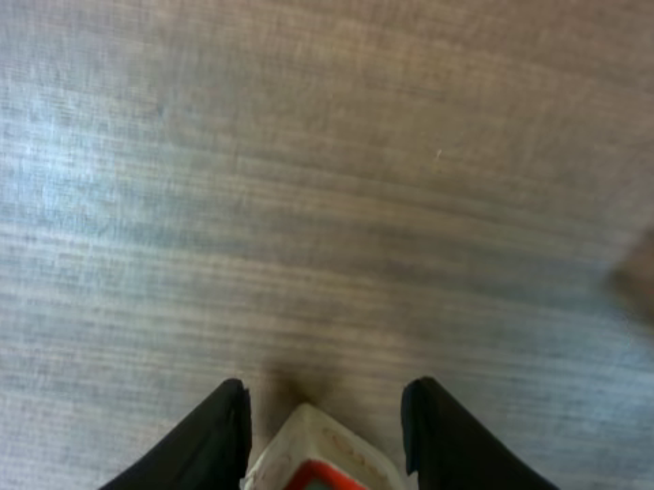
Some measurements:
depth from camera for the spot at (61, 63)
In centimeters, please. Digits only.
11.4
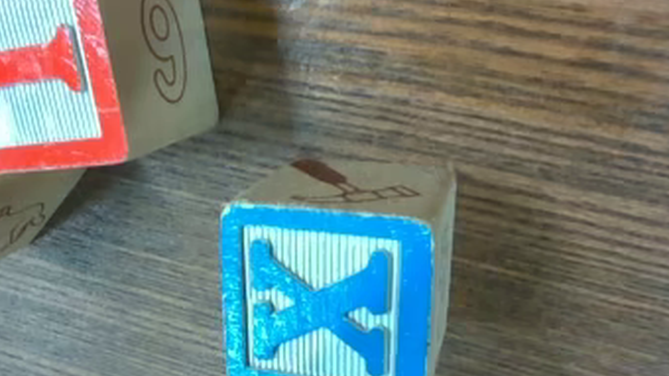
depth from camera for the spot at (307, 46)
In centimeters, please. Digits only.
11.0
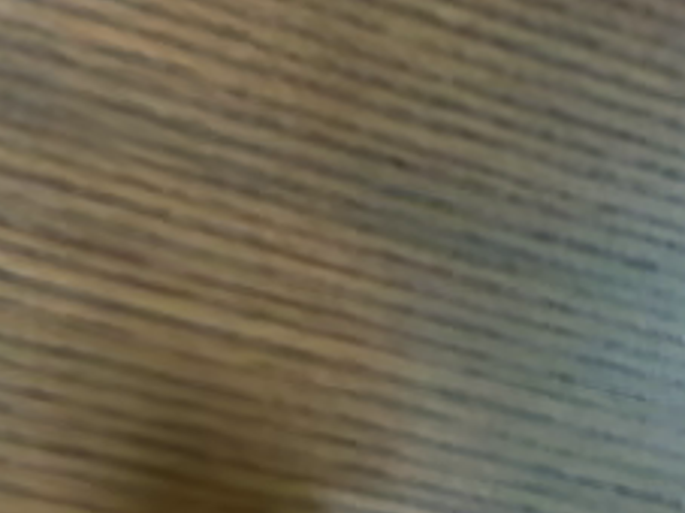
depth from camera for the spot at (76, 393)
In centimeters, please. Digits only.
9.8
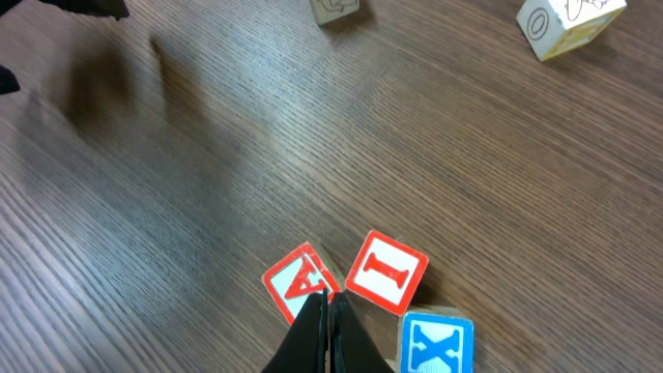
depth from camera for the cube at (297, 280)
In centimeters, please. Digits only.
15.9
